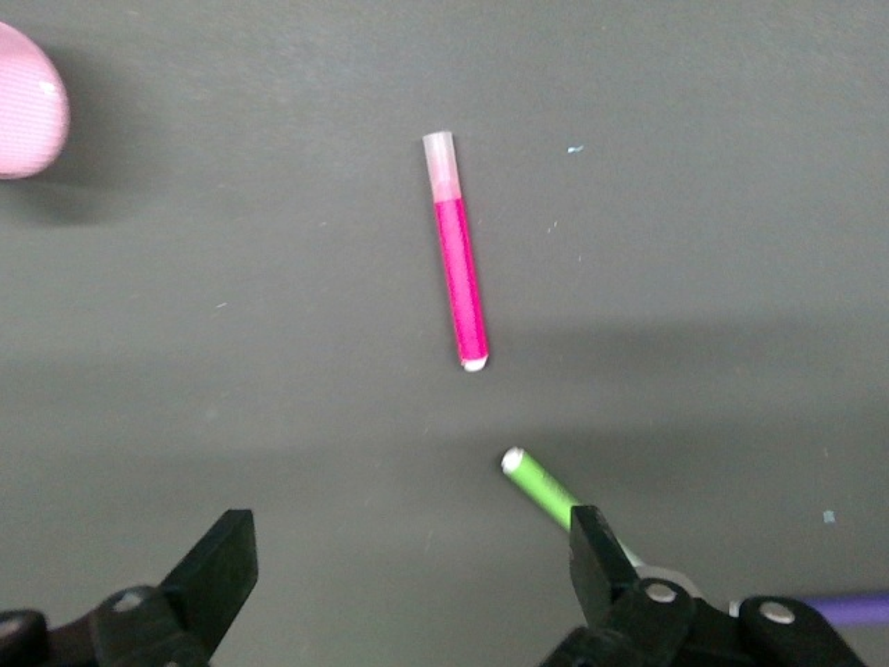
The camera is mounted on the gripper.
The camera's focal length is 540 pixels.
Prompt: In a mirrored copy of this image, which would be further left, the pink cup located at [32, 89] or the pink marker located at [439, 145]?
Response: the pink marker

Prompt: If the pink marker located at [439, 145] and the pink cup located at [32, 89] got mixed up and traded places, where would the pink cup located at [32, 89] sit relative to the pink marker located at [439, 145] afterward, right or left?
Response: right

